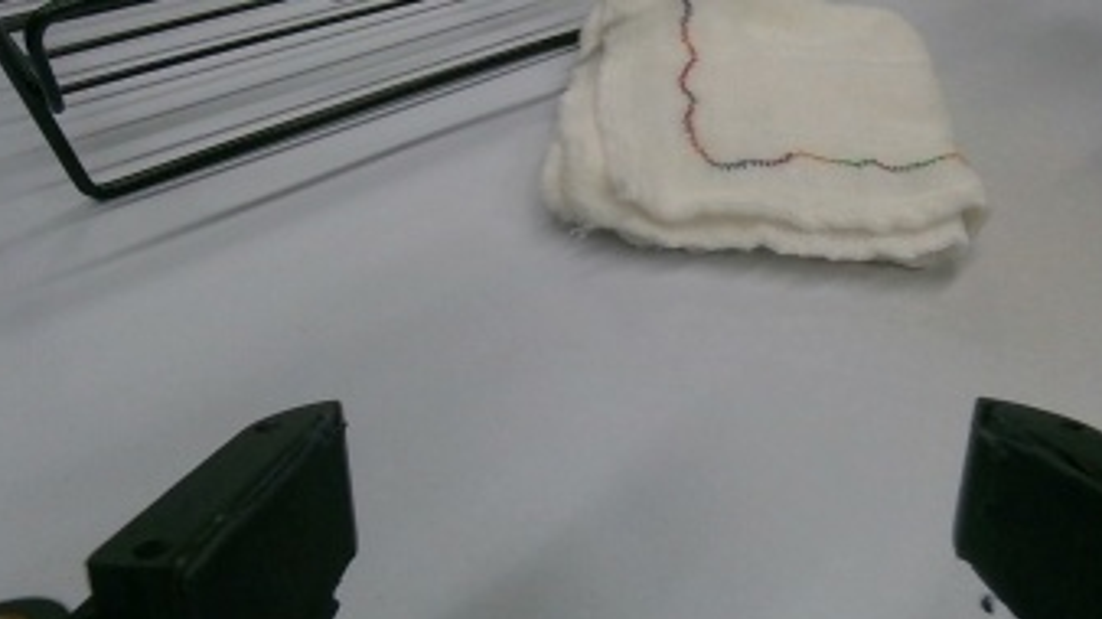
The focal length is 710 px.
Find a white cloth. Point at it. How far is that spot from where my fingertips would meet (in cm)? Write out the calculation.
Where the fingertips would meet: at (638, 438), depth ≈ 11.4 cm
White cloth: at (751, 138), depth ≈ 22.7 cm
Ahead = object depth - fingertip depth = 22.7 - 11.4 = 11.3 cm
Right of the fingertips ≈ 4.6 cm
Down from the fingertips ≈ -8.9 cm
Total distance = √(ahead² + right² + down²) = √(11.3² + 4.6² + (-8.9)²) = 15.1 cm
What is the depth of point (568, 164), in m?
0.21
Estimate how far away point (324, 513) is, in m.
0.09
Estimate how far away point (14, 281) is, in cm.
18.2
